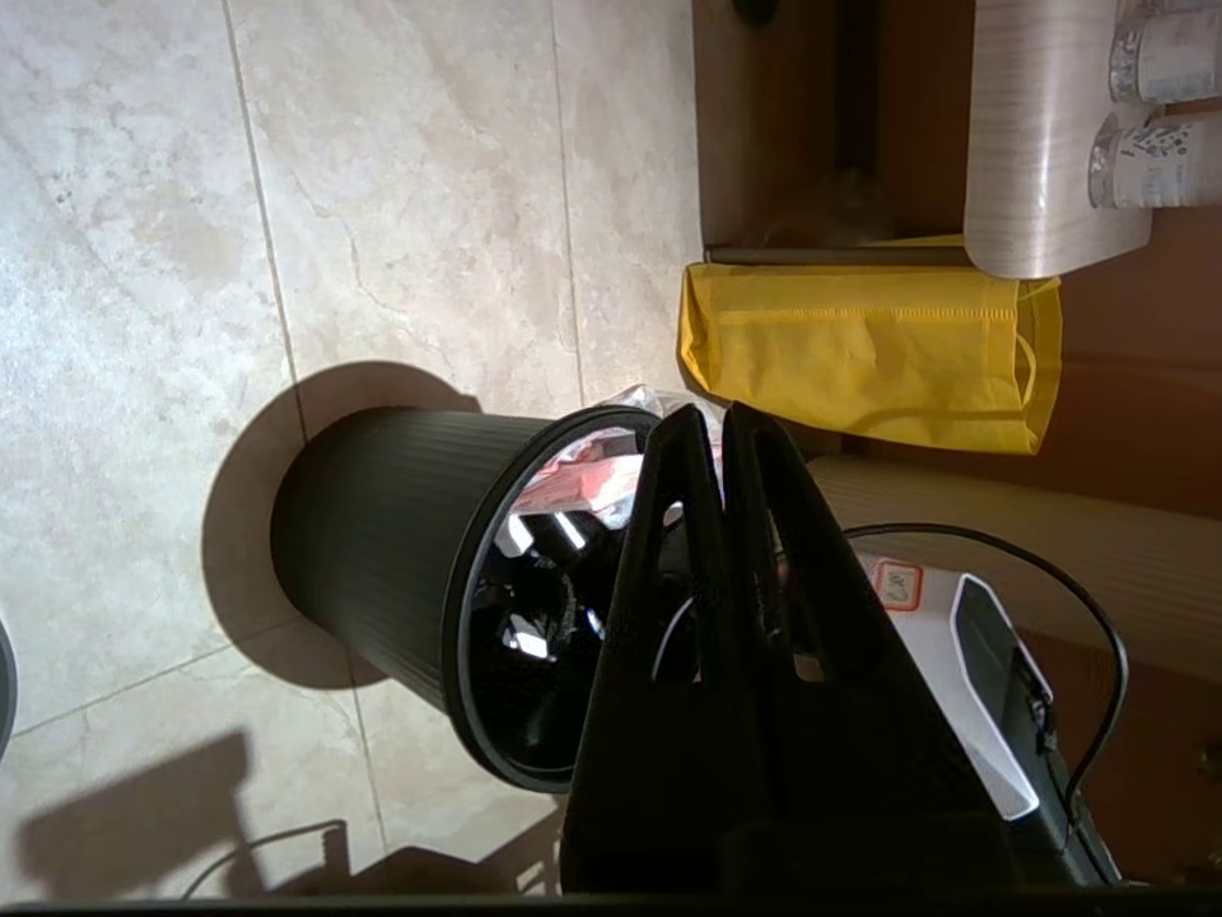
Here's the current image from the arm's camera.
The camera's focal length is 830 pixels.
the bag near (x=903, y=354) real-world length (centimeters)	44
